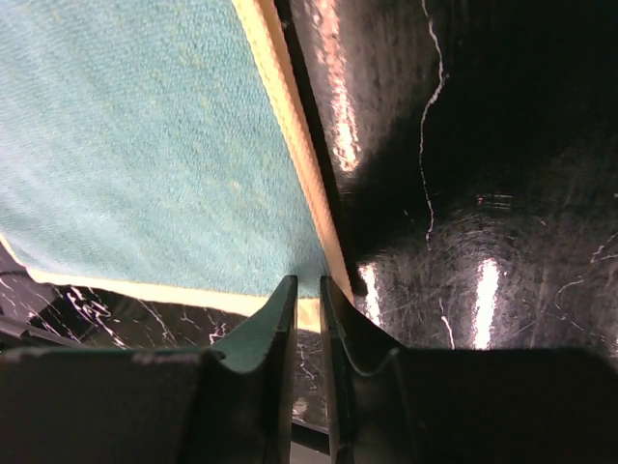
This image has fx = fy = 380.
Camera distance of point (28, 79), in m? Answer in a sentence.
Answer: The camera is separated from point (28, 79) by 0.14 m.
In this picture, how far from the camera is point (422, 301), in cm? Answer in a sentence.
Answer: From the lens, point (422, 301) is about 14 cm away.
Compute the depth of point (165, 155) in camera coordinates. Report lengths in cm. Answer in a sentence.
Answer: The depth of point (165, 155) is 14 cm.
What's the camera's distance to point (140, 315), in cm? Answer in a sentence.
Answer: Looking through the camera, point (140, 315) is about 26 cm away.
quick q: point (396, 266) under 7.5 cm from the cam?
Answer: no
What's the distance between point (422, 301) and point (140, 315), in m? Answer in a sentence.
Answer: The real-world distance between point (422, 301) and point (140, 315) is approximately 0.20 m.
